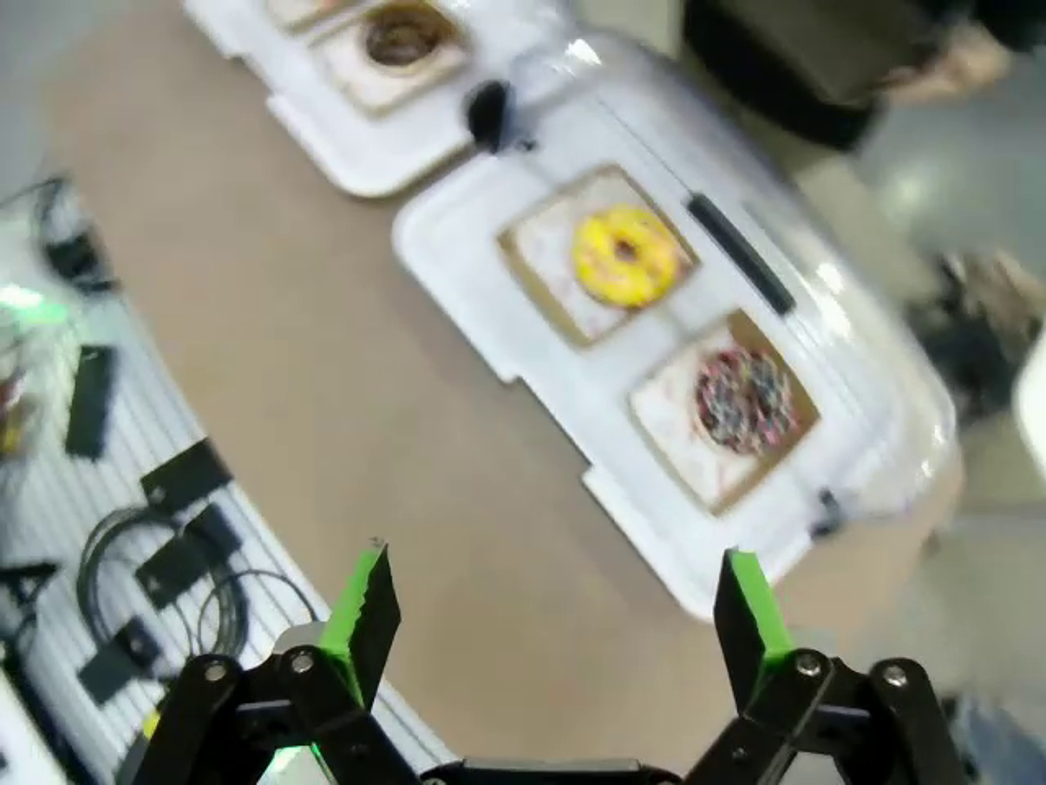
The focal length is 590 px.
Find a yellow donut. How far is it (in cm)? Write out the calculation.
Location: (626, 254)
Endpoints: (609, 210), (643, 306)
Span in the image = sqrt((643 - 609)^2 + (306 - 210)^2) = 102 px
Actual span: about 9.3 cm
Distance = focal length * actual span / span in the image = 590 * 9.3 / 102 = 53.8 cm
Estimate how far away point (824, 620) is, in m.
0.49
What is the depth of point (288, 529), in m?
0.48
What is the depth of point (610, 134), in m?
0.56
